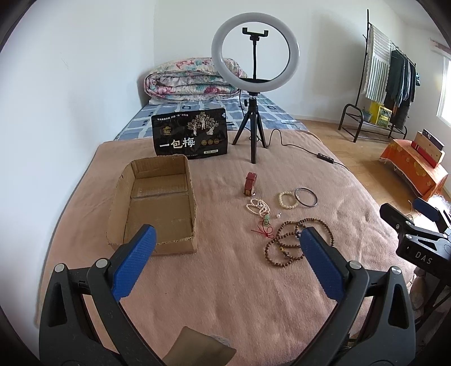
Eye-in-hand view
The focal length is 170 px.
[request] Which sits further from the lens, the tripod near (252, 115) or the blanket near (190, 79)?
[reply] The blanket.
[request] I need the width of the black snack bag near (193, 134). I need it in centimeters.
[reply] 15.3 centimeters.
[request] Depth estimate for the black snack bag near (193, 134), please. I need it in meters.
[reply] 0.530 meters.
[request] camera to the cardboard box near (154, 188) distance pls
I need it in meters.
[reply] 0.433 meters.
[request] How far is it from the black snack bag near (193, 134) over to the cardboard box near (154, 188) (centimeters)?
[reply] 21.2 centimeters.
